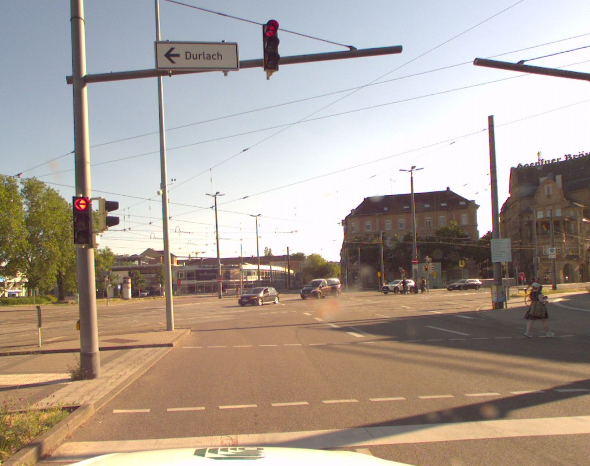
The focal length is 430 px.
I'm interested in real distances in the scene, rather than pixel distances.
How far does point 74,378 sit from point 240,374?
9.56ft

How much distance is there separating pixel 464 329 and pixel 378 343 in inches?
197

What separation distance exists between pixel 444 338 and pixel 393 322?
5.45 meters

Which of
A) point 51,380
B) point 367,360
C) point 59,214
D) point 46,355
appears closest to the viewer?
point 51,380

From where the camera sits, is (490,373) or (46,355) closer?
(490,373)

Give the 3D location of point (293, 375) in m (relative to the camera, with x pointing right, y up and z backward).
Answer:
(-0.04, -2.48, -7.43)

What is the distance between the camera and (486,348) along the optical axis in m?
11.0

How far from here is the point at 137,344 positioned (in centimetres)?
1060

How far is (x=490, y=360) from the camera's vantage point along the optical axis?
916cm

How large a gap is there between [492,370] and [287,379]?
378 centimetres

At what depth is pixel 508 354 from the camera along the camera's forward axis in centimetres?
1018

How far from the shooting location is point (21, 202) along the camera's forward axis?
193ft

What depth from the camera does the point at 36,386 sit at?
626 centimetres

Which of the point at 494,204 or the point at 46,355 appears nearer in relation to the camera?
the point at 46,355

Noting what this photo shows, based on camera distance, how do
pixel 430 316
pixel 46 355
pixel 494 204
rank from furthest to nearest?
pixel 494 204 > pixel 430 316 > pixel 46 355

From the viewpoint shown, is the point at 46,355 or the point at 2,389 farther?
the point at 46,355

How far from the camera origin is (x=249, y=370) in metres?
7.81

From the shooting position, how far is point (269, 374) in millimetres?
7416

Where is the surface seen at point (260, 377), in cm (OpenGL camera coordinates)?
(-60, -244, -708)

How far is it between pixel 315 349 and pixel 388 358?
1950 millimetres

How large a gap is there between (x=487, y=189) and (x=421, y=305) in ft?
25.5

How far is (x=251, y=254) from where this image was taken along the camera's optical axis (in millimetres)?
56758

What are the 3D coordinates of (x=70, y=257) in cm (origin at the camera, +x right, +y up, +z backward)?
(-3480, -350, -6161)
